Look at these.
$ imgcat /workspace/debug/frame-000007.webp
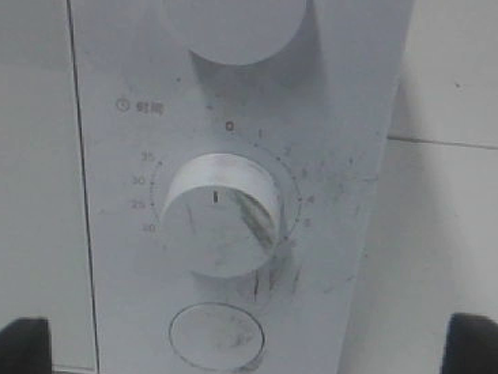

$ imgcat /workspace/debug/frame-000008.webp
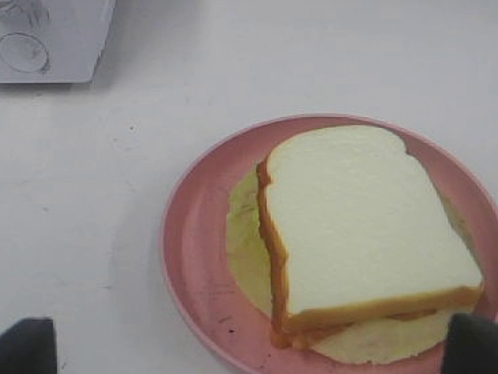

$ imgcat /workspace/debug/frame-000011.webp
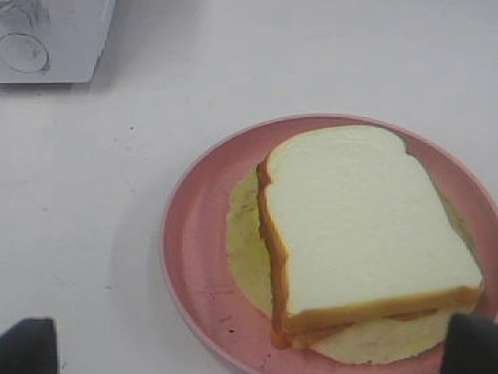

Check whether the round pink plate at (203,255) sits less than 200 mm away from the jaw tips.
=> no
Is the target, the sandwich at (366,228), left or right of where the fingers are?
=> right
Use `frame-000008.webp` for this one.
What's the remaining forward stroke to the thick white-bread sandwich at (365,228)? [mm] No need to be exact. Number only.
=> 241
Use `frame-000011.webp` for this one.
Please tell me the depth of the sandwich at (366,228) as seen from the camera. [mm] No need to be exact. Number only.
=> 377
